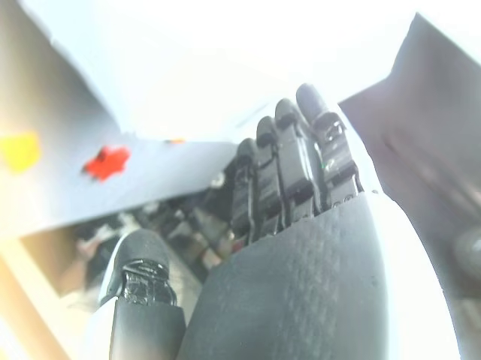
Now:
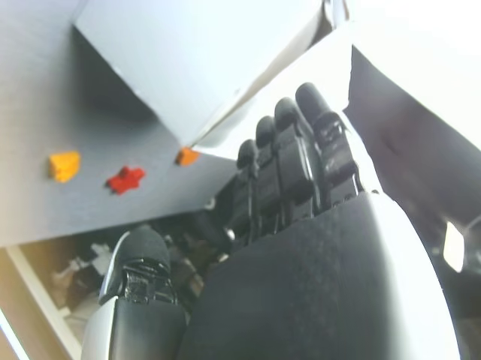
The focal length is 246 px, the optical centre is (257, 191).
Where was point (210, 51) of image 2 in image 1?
out of view
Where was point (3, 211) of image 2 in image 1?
out of view
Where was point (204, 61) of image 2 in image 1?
out of view
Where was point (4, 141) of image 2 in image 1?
out of view
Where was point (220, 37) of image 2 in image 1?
out of view
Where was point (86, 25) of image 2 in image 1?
out of view
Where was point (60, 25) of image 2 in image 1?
out of view
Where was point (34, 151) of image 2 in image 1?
out of view
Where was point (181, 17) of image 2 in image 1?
out of view
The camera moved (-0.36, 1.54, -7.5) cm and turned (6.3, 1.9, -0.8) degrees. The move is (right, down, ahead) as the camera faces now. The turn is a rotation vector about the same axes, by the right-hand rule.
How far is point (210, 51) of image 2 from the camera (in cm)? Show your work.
Same point in image 1: out of view, so can't triangulate
Depth by eye ≈ 17.1 cm
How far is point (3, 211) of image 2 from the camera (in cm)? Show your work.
Same point in image 1: out of view, so can't triangulate
Depth by eye ≈ 31.9 cm
